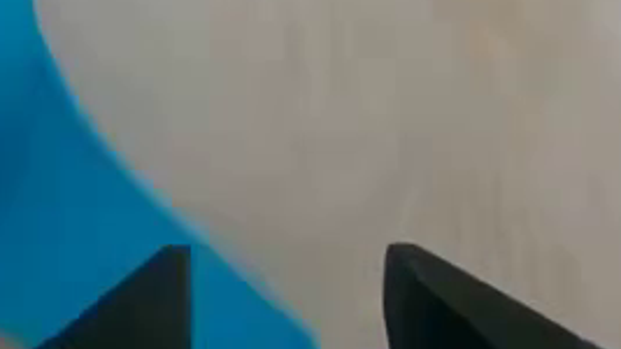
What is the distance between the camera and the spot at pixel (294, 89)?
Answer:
It's about 15.1 cm away.
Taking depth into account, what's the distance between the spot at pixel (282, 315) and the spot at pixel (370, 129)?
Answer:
The distance is about 4.2 cm.
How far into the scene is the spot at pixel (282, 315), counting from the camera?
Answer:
Approximately 14.6 cm.
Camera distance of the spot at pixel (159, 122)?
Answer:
13.8 cm, roughly.
